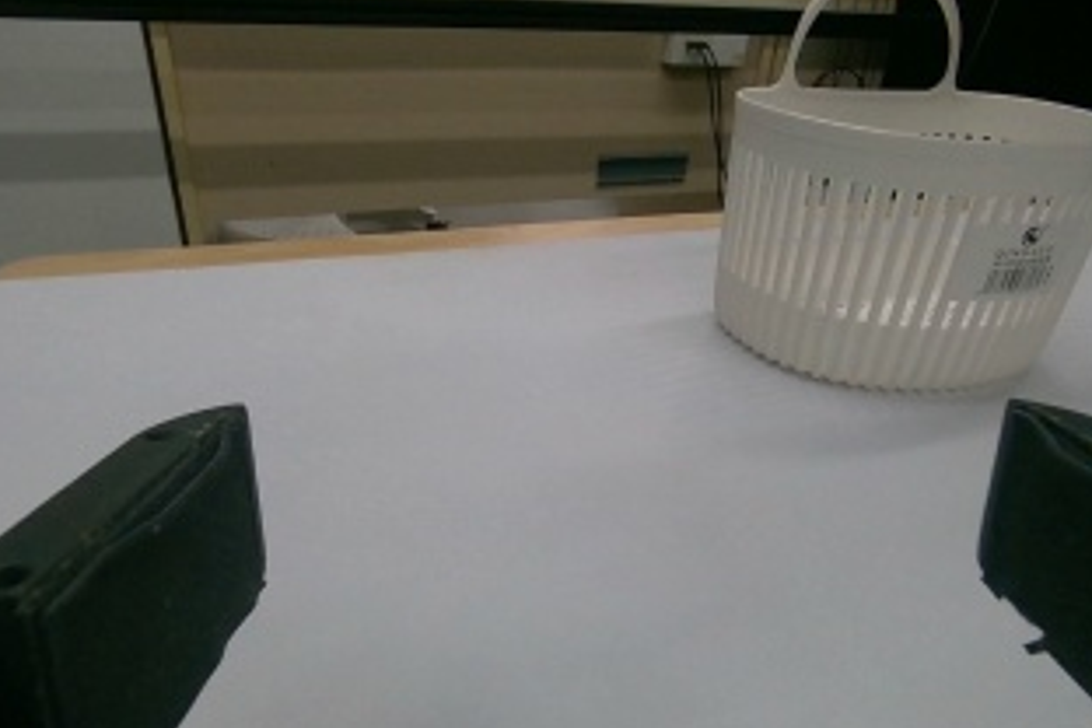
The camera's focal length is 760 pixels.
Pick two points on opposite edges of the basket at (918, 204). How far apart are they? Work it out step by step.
Physical size ~ 14.7 cm
Edge pixels: (735, 109), (1075, 274)
Apparent size = sqrt((1075 - 735)**2 + (274 - 109)**2) = 378 px
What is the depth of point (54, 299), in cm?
34.7
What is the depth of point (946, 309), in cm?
28.3
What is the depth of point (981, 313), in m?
0.286
